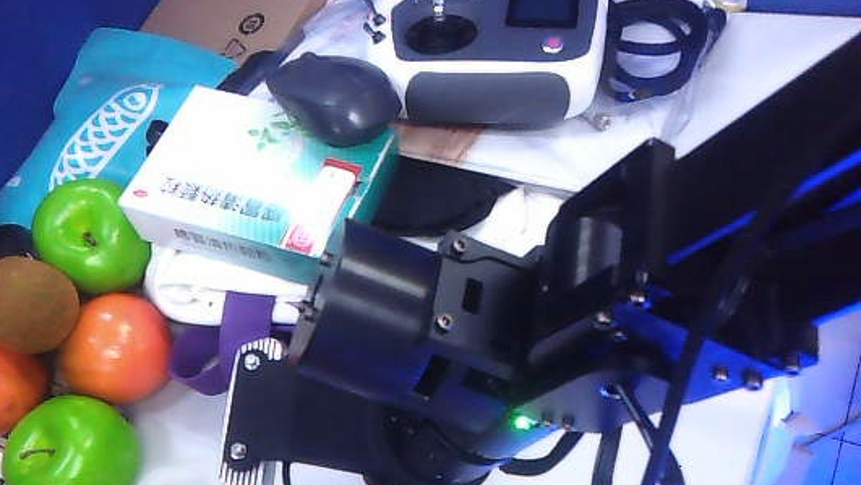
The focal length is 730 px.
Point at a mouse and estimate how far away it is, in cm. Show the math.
Location: (333, 98)
Edges: (304, 128), (361, 62)
Apparent size = √((361 − 304)² + (128 − 62)²) = 87 px
True size ≈ 5.5 cm
Distance from the camera = focal length × true size ÷ apparent size = 730 × 5.5 ÷ 87 = 46.1 cm
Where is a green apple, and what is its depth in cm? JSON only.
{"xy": [70, 458], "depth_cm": 45.5}
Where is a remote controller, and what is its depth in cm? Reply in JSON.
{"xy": [495, 25], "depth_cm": 47.0}
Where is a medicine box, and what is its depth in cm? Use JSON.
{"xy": [260, 195], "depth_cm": 44.7}
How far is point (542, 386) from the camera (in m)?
0.23
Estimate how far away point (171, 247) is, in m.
0.49
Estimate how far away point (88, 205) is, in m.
0.50
